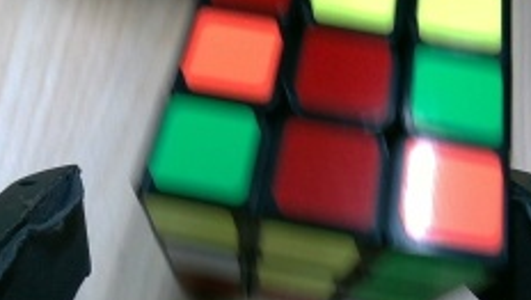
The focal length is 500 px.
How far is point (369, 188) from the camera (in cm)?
7.3
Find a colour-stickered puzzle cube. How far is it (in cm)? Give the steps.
Position in the image: (326, 188)
Opposite edges: (164, 107), (507, 151)
Size in the image = sqrt((507 - 164)**2 + (151 - 107)**2) = 346 px
Physical size ~ 5.2 cm
Depth = focal length * physical size / size in the image = 500 * 5.2 / 346 = 7.5 cm
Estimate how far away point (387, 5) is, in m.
0.087
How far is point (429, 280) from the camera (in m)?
0.080
